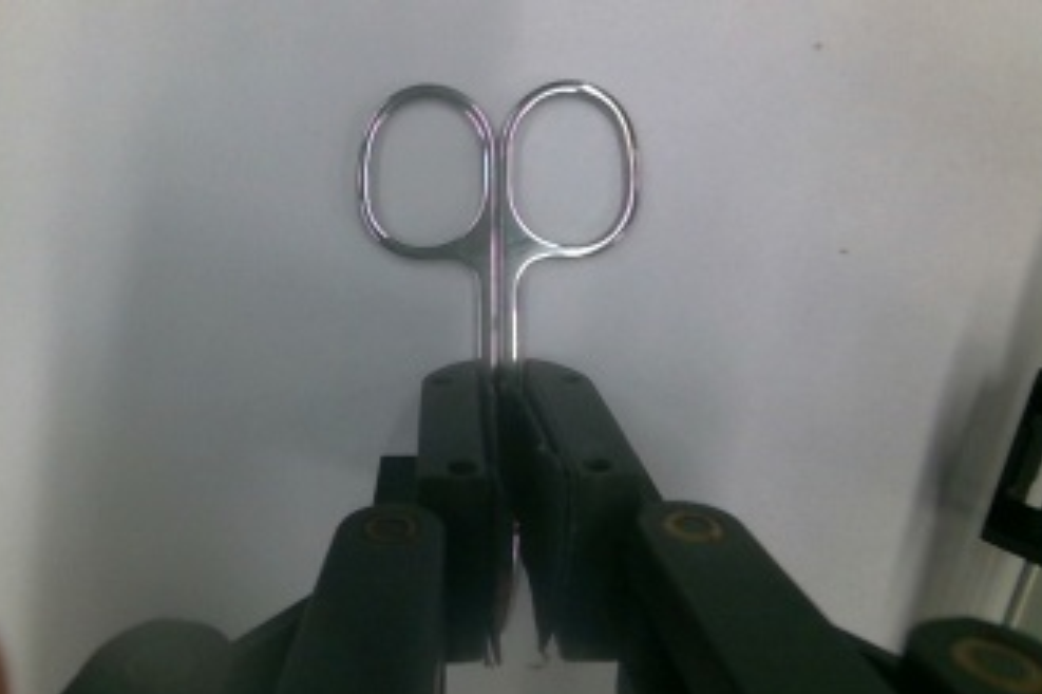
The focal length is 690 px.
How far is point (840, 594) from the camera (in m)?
0.110
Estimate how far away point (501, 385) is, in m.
0.105
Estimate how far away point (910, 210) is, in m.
0.102
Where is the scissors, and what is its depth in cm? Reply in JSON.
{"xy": [495, 245], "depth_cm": 10.6}
